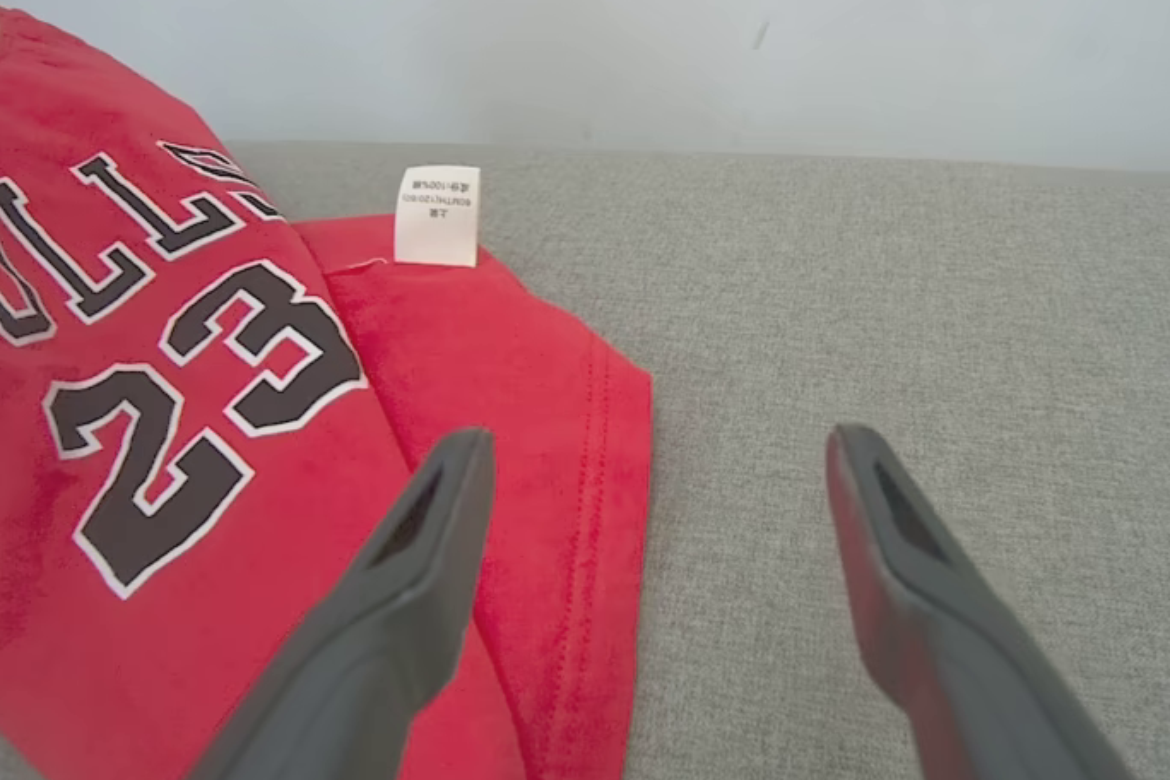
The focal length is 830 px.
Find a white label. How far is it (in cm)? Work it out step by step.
Position in the image: (440, 214)
Edge pixels: (434, 265), (438, 167)
Span in the image = sqrt((438 - 434)**2 + (265 - 167)**2) = 98 px
Physical span ~ 2.9 cm
Depth = focal length * physical span / span in the image = 830 * 2.9 / 98 = 24.6 cm
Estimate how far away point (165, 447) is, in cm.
21.8
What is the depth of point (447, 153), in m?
0.393
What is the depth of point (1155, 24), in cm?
42.1
